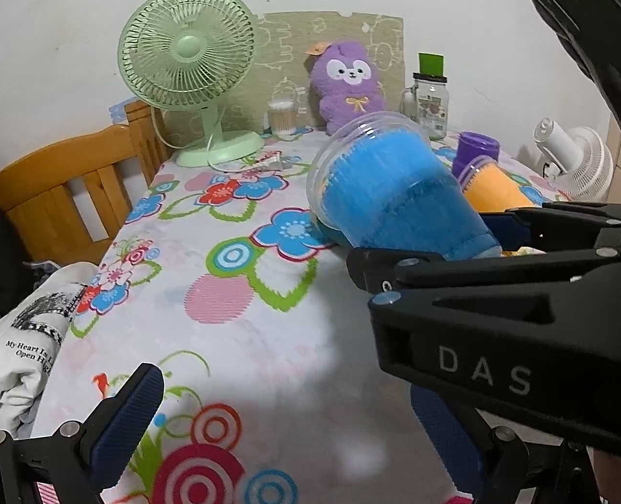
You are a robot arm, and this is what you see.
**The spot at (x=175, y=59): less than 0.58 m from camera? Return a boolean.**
true

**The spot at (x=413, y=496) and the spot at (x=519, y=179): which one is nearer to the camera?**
the spot at (x=413, y=496)

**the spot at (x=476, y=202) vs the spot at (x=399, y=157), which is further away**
the spot at (x=476, y=202)

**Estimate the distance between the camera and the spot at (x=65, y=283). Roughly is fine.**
around 0.42 m

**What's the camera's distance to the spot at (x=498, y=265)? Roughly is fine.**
around 0.07 m

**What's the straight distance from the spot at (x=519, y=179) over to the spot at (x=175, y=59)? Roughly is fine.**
around 0.57 m

